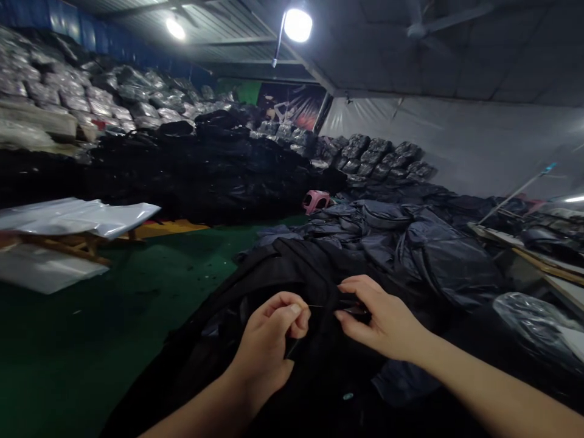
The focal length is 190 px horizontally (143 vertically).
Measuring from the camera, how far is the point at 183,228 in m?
1.773

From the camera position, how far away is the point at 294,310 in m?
0.209

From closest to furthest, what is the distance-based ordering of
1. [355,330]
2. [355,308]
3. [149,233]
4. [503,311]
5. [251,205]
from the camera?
[355,330], [355,308], [503,311], [149,233], [251,205]

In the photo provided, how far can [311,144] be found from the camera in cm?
483.2

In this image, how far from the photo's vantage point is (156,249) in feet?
4.424

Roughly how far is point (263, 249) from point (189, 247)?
121.0cm

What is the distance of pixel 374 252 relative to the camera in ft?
4.065

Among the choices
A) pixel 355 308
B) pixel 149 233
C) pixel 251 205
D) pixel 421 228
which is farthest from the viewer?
pixel 251 205

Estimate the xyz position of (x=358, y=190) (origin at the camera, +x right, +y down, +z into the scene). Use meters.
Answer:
(1.369, -0.756, 3.838)

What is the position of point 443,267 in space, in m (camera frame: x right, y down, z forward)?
(0.778, 0.328, 0.926)

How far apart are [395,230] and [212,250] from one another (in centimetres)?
136.4

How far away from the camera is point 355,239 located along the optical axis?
4.823ft

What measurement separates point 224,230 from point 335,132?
505.3 cm

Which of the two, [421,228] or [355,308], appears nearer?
[355,308]

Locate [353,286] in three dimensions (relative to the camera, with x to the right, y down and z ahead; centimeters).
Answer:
(8.1, 11.6, 24.4)

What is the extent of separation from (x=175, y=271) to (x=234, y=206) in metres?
0.948

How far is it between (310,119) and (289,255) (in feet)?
20.635

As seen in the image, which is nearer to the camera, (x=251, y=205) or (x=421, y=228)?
(x=421, y=228)

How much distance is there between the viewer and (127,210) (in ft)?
3.973

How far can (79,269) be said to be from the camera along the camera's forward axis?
1046mm

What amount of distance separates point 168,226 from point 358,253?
158.8 cm

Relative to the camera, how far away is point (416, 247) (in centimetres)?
105.7
